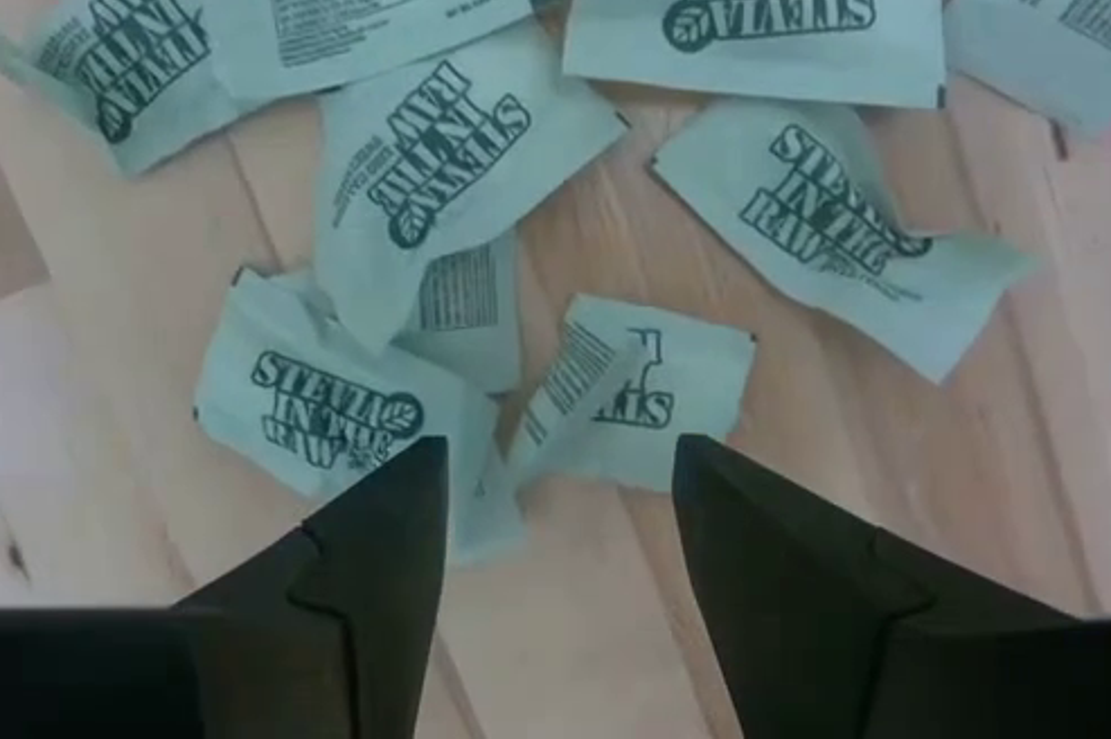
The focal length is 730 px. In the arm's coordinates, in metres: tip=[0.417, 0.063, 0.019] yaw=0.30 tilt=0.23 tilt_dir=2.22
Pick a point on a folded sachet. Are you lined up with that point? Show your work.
Folded sachet: at (632, 388)
Spot straight below the gripper: (562, 416)
Offset right in the image ≈ 0.013 m
Offset up in the image ≈ 0.005 m
Image right, in the arm's axes = (cos(yaw), sin(yaw)) = (cos(0.30), sin(0.30)) = (0.955, 0.296)
Image up, in the arm's axes = (-sin(yaw), cos(yaw)) = (-0.296, 0.955)
Move = offset right · image right + offset up · image up = 0.013 · (0.955, 0.296) + 0.005 · (-0.296, 0.955) = (0.011, 0.009) m
Goal = tip + move = (0.417, 0.063) + (0.011, 0.009) = (0.428, 0.072) m
Length of the move = √(0.011² + 0.009²) = 0.014 m
Lined up (within 0.02 m)? 0.014 < 0.02, so yes
